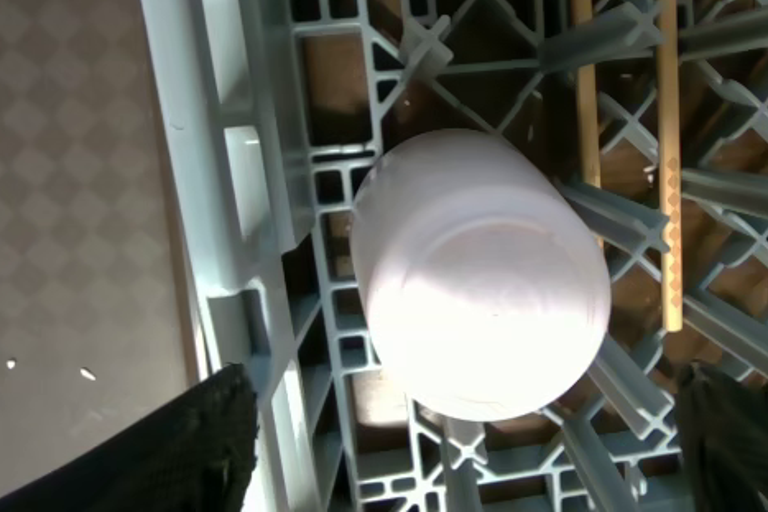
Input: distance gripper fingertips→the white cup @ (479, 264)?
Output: approx. 0.033 m
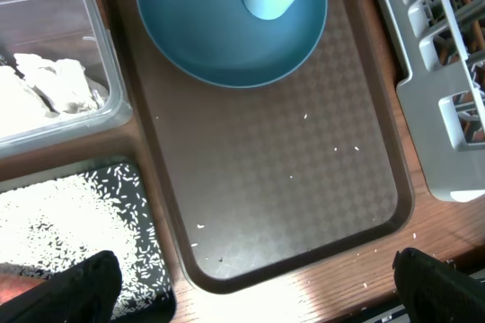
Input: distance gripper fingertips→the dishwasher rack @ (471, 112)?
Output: approx. 0.328 m
